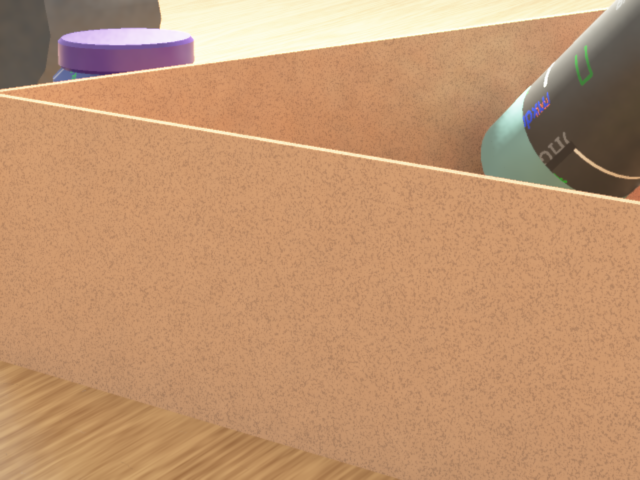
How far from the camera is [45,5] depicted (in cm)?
136.3

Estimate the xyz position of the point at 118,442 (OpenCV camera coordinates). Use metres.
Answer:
(-0.080, 0.080, 0.930)

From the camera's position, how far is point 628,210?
785mm

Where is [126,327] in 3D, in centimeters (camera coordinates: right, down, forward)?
(-8.1, 3.7, 98.5)

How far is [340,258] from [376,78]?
0.331 meters

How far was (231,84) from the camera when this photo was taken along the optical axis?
3.718 feet

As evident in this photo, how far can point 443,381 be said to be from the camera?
858mm

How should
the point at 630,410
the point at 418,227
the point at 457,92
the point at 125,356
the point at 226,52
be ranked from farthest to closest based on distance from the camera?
the point at 226,52 → the point at 457,92 → the point at 125,356 → the point at 418,227 → the point at 630,410

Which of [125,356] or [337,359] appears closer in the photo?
[337,359]

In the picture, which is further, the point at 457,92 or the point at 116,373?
the point at 457,92

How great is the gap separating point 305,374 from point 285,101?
278 mm

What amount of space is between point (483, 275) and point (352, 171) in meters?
0.071

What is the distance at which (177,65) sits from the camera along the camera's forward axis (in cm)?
116.6

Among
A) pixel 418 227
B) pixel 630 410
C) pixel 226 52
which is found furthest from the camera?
pixel 226 52

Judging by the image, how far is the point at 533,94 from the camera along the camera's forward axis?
3.937 ft

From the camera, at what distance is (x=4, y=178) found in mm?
1030

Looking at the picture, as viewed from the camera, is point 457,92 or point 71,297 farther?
point 457,92

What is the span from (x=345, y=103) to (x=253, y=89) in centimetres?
6.5

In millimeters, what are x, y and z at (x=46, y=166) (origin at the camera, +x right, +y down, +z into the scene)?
(-117, -31, 1007)

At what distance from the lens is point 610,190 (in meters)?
1.194

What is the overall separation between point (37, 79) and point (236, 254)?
47.8cm

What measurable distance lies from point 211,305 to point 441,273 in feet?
0.422

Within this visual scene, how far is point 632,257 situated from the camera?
2.580 feet
